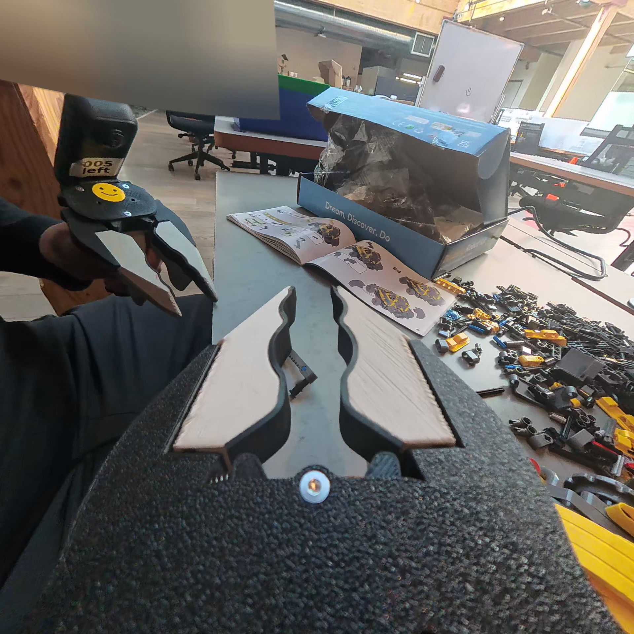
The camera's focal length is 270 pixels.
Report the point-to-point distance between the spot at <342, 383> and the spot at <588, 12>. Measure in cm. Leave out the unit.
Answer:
812.5
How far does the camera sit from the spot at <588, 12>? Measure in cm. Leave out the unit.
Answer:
445.4
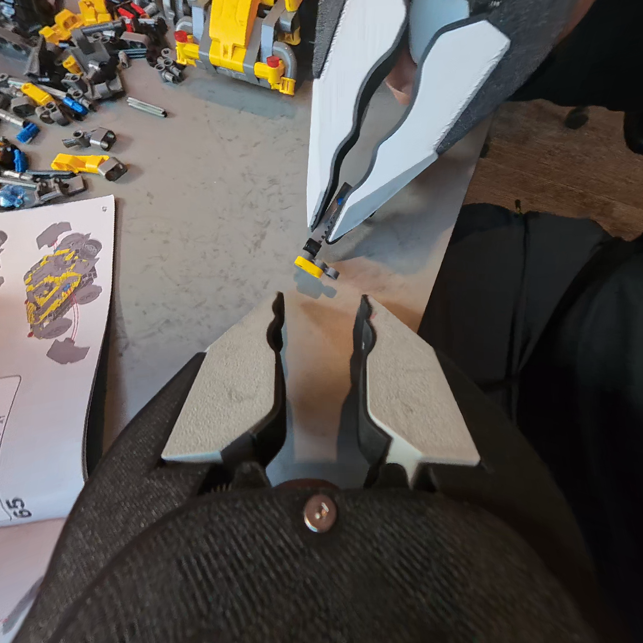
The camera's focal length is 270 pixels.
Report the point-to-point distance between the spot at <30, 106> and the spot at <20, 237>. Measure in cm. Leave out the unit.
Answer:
10.5
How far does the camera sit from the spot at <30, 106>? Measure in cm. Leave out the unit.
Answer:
19.8
